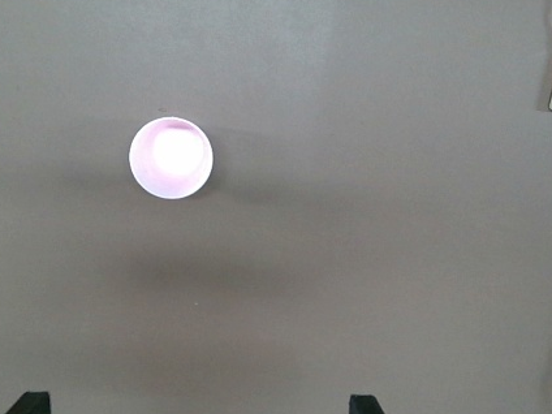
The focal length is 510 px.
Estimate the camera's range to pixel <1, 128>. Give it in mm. 513 millimeters or so.
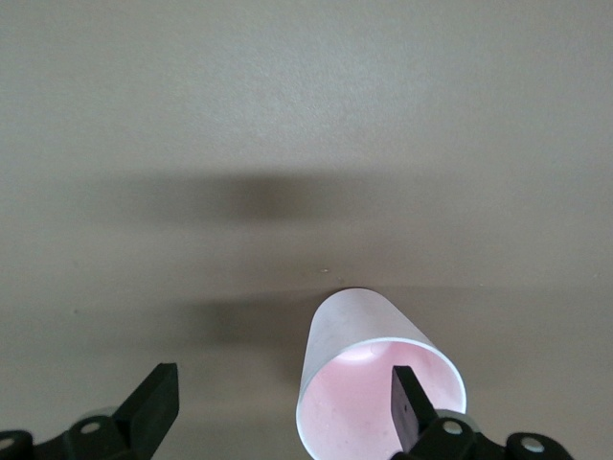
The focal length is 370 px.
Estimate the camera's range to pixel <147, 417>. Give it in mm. 123 millimeters or so.
